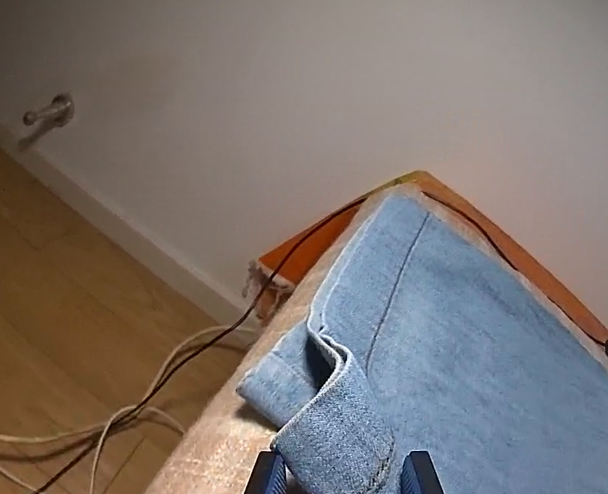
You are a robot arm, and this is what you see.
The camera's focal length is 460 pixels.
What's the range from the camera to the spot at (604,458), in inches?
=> The depth is 8.7 inches.
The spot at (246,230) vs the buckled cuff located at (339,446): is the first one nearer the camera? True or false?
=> False.
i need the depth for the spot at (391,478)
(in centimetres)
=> Looks like 10.5 centimetres.
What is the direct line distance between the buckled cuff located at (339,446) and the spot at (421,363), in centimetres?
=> Roughly 8.8 centimetres in a straight line.
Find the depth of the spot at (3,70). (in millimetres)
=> 595 millimetres or so.
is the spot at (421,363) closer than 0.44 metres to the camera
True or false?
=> True.
